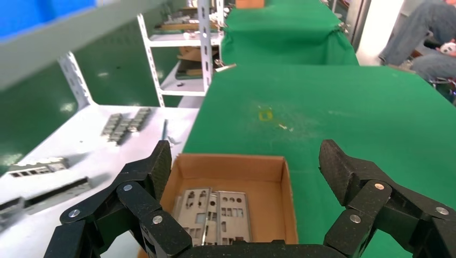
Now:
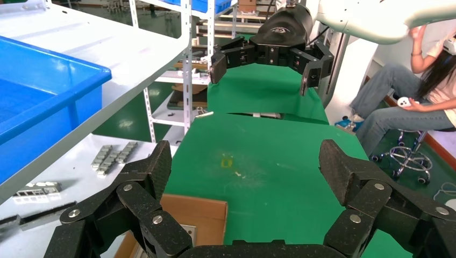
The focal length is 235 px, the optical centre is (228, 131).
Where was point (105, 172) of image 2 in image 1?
[118, 143]
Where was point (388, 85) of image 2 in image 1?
[426, 26]
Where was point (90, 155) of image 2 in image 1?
[98, 127]
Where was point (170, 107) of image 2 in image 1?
[179, 77]
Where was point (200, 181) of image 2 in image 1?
[237, 139]
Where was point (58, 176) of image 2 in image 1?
[63, 151]
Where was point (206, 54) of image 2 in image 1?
[213, 11]
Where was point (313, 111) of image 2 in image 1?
[345, 60]
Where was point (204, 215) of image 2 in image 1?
[252, 177]
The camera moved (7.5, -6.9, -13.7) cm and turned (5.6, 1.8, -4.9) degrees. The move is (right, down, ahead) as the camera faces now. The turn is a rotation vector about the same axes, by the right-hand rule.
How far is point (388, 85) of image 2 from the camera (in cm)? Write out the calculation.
Same point in image 1: (426, 26)
Lens distortion: small
Corrected for the turn = (426, 26) rotated by (-5.6, -1.8, 4.9) degrees = (414, 70)
Disparity in x = 414 - 388 = 26 px
Pixels from centre = 414 - 228 = 186 px
Depth = (focal length * move right - pixels from centre * move ahead) / disparity = (235 * 7.5 - 186 * (-13.7)) / 26 = (1762.5 - (-2548.2)) / 26 = 4310.7 / 26 = 165.8 cm
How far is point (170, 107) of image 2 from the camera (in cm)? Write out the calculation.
Same point in image 1: (179, 77)
Lens distortion: small
Corrected for the turn = (179, 77) rotated by (-5.6, -1.8, 4.9) degrees = (176, 96)
Disparity in y = 96 - 107 = -11 px
Pixels from centre = 96 - 131 = -35 px
Depth = (focal length * move down - pixels from centre * move ahead) / disparity = (235 * (-6.9) - (-35) * (-13.7)) / (-11) = (-1621.5 - 479.5) / (-11) = -2101 / (-11) = 191.0 cm
